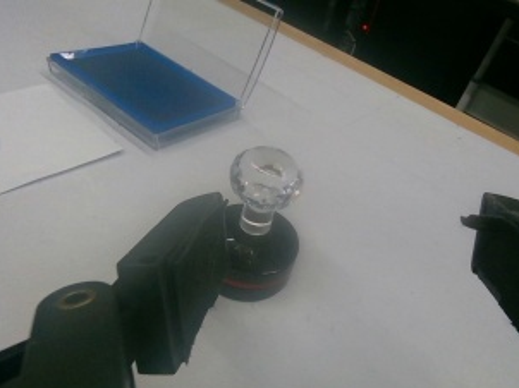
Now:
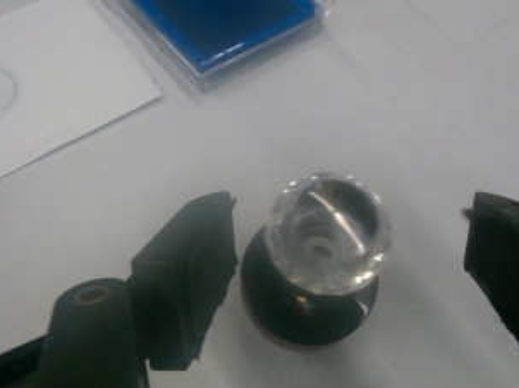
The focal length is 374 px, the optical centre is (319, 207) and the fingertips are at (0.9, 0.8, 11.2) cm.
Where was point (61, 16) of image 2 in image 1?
[33, 101]
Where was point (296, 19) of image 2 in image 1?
[223, 107]
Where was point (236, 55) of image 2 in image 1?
[181, 125]
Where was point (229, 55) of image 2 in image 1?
[176, 125]
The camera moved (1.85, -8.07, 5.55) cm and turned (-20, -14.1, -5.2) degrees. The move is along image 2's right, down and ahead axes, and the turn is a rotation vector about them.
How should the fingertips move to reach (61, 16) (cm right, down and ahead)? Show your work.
Match in image 1: (33, 101)
Lens distortion: small
With the camera's turn undone = (33, 101) rotated by (20, 14.1, 5.2) degrees = (139, -57)
Disparity in x = 139 - 61 = 78 px
Pixels from centre = 139 - 319 = -180 px
Depth = (focal length · move right - pixels from centre · move ahead) / disparity = (374 · 1.85 - (-180) · 5.55) / 78 = (691.9 - (-999)) / 78 = 1690.9 / 78 = 21.7 cm
Right of the camera ≈ -15.2 cm
Down from the camera ≈ -11.2 cm
From the fingertips = (right, down, depth) - fingertips = (-15.2, -11.2, 21.7) - (0.9, 0.8, 11.2) = (-16.1, -12.0, 10.5) cm
Would the fingertips close on that exact spot? no
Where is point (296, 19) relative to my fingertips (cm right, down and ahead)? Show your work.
Match in image 1: (223, 107)
Lens distortion: small
With the camera's turn undone = (223, 107) rotated by (20, 14.1, 5.2) degrees = (327, -54)
Disparity in y = -54 - 19 = -73 px
Pixels from centre = -54 - 207 = -261 px
Depth = (focal length · move down - pixels from centre · move ahead) / disparity = (374 · (-8.07) - (-261) · 5.55) / (-73) = (-3018.18 - (-1448.55)) / (-73) = -1569.63 / (-73) = 21.5 cm
Right of the camera = (x - centre x) · depth / focal length = (296 - 319) · 21.5 / 374 = -1.3 cm
Down from the camera = (y - centre y) · depth / focal length = (19 - 207) · 21.5 / 374 = -10.8 cm
From the fingertips = (right, down, depth) - fingertips = (-1.3, -10.8, 21.5) - (0.9, 0.8, 11.2) = (-2.2, -11.6, 10.3) cm
Would the fingertips close on that exact spot? no
